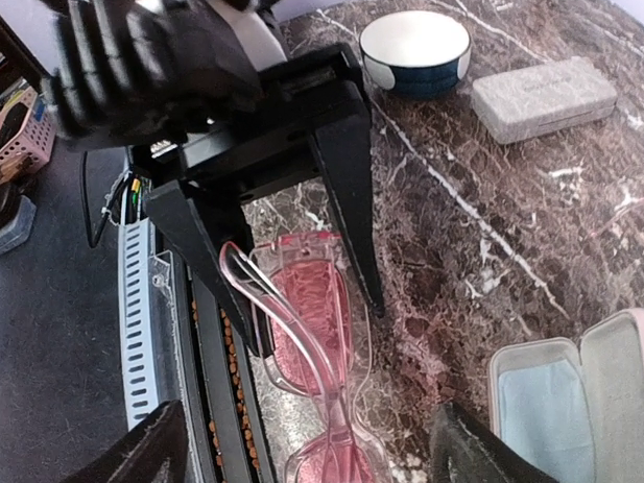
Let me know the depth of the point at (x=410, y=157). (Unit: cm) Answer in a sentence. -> Relative to the camera, the point at (x=410, y=157) sits at a depth of 31.9 cm.
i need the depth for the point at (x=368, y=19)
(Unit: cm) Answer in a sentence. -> From the viewpoint of this photo, the point at (x=368, y=19) is 44.7 cm away.
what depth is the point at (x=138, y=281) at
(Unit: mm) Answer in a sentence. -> From where the picture was taken, the point at (x=138, y=281) is about 319 mm away.
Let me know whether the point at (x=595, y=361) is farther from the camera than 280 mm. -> no
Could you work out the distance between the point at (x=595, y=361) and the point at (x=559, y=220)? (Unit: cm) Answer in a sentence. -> The vector from the point at (x=595, y=361) to the point at (x=559, y=220) has a length of 12.7 cm.
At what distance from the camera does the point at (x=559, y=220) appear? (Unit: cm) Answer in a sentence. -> The camera sees the point at (x=559, y=220) at a depth of 25.7 cm.
